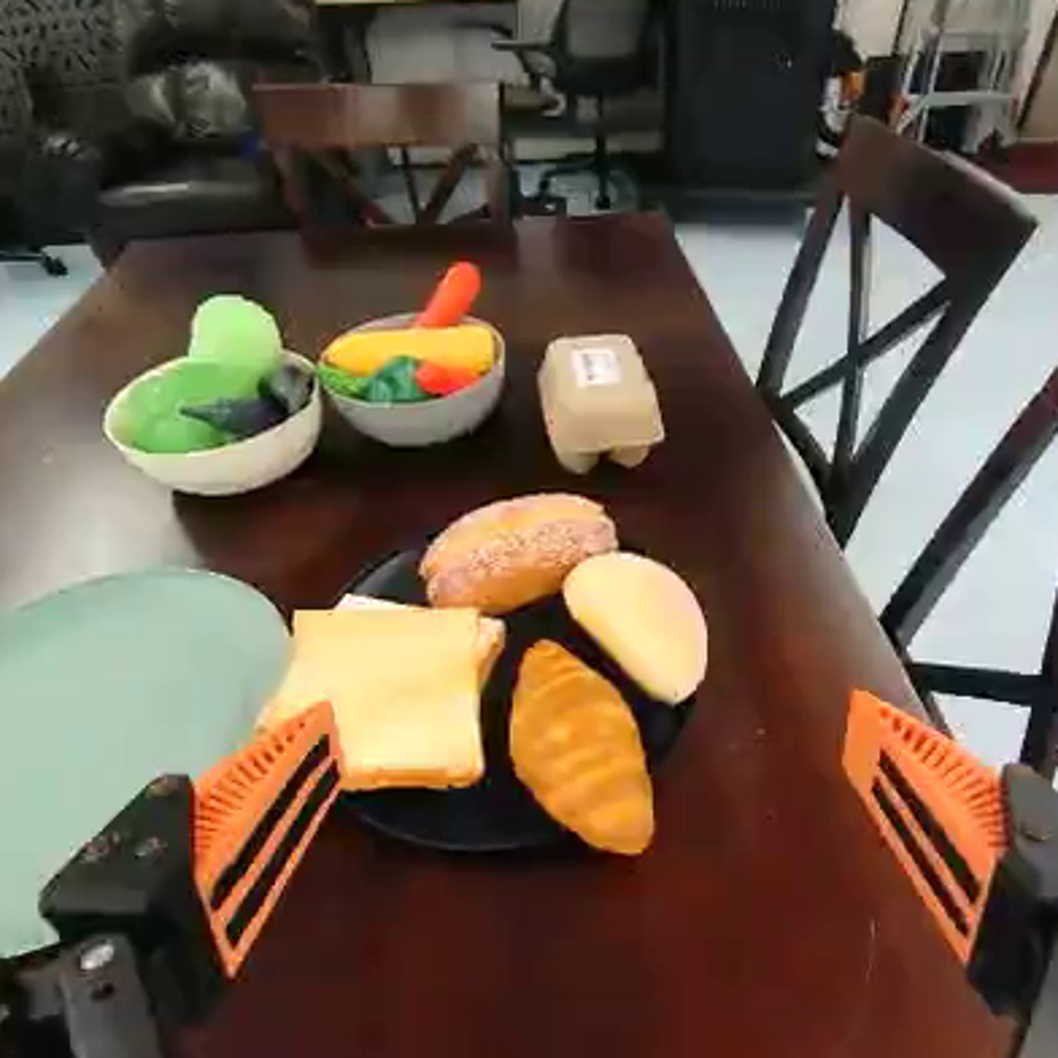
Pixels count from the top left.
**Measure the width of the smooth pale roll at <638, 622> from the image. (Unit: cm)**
6.3

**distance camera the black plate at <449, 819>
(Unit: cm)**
34.8

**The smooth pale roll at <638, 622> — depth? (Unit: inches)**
15.2

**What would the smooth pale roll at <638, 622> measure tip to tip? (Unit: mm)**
104

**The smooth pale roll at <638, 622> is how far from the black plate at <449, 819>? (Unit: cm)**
15.2

